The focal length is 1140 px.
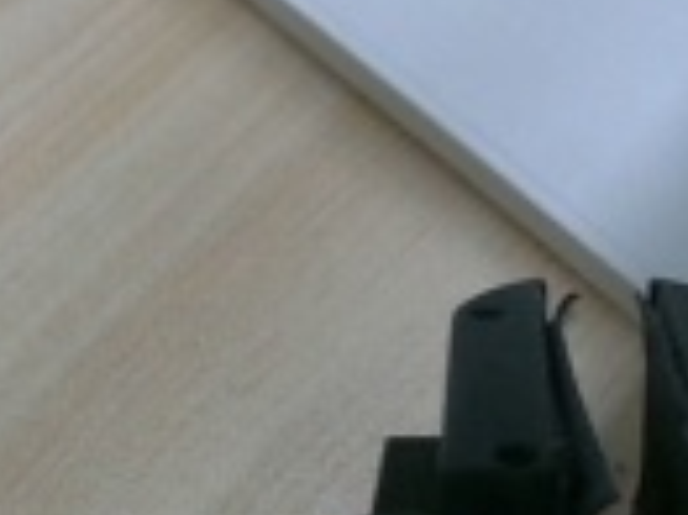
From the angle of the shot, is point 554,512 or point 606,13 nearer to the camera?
point 554,512

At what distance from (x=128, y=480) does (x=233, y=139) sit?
0.045 meters

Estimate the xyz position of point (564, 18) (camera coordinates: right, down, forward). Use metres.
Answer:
(0.026, -0.028, 0.131)

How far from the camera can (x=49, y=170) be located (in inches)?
5.92

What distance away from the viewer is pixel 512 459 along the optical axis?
72mm

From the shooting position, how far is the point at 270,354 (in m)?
0.133

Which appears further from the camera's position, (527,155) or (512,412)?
(527,155)

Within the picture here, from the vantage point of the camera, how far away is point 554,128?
125mm

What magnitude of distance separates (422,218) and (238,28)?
0.127ft

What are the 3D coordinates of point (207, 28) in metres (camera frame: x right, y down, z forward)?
(-0.017, -0.030, 0.156)

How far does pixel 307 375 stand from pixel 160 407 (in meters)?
0.017

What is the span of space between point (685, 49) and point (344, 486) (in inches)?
2.42

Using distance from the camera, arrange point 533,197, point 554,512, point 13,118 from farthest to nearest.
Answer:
point 13,118, point 533,197, point 554,512

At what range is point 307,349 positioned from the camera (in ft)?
0.433

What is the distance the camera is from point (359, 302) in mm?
134

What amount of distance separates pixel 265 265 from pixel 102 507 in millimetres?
33

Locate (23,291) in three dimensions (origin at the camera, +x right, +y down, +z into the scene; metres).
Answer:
(-0.038, 0.004, 0.143)

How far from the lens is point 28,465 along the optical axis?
0.434ft

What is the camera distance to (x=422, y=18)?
13.5cm

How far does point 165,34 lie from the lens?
0.515 feet

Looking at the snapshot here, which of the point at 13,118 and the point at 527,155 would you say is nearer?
the point at 527,155

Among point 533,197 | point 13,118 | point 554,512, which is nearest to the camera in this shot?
point 554,512

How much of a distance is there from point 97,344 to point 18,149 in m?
0.031
